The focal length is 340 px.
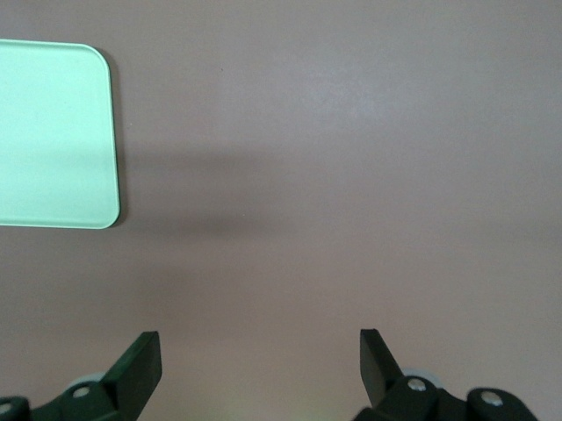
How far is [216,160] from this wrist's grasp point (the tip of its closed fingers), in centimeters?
38.5

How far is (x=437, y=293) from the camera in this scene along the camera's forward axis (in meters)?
0.574

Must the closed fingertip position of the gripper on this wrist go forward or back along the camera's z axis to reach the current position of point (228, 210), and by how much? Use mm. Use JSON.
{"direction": "forward", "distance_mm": 369}

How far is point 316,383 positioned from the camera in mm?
618

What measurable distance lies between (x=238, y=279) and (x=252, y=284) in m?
0.025

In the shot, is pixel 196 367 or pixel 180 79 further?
pixel 196 367

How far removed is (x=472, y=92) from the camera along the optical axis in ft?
1.608

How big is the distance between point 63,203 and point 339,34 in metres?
0.482

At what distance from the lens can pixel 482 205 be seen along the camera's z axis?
1.753 feet

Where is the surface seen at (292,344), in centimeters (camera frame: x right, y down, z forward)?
(1.7, 23.3, 59.6)

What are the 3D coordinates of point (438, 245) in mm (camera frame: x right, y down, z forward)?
(253, 54, 551)

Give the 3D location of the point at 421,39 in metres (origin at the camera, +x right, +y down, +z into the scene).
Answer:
(0.194, -0.241, 0.472)

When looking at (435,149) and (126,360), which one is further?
(435,149)

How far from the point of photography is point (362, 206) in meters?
0.533

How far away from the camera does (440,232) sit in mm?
545

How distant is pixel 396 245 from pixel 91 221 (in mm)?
486

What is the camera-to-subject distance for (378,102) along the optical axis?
49.3cm

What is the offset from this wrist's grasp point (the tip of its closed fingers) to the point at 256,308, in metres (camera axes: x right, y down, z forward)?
(-0.034, 0.104, 0.413)

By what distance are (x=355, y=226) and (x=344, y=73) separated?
0.231 meters

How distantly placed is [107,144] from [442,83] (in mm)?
498

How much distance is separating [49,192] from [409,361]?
0.666 m

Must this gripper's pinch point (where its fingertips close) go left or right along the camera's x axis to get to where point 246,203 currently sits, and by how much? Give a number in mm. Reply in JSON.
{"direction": "left", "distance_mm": 46}

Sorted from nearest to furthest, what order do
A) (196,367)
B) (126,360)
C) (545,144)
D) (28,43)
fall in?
(126,360), (28,43), (545,144), (196,367)

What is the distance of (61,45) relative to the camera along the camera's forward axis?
465 mm

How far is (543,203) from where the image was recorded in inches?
21.06

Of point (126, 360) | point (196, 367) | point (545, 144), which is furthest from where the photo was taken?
point (196, 367)

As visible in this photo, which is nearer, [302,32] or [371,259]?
[302,32]
